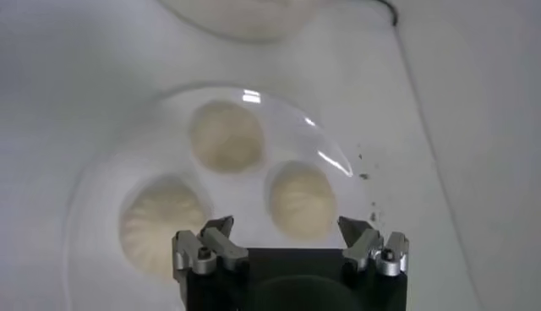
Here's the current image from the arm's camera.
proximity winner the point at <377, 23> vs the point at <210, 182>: The point at <210, 182>.
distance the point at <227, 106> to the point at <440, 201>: 14.1 inches.
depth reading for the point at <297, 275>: 5.6 inches.
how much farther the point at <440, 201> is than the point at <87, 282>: 7.6 inches.
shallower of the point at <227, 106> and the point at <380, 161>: The point at <227, 106>.
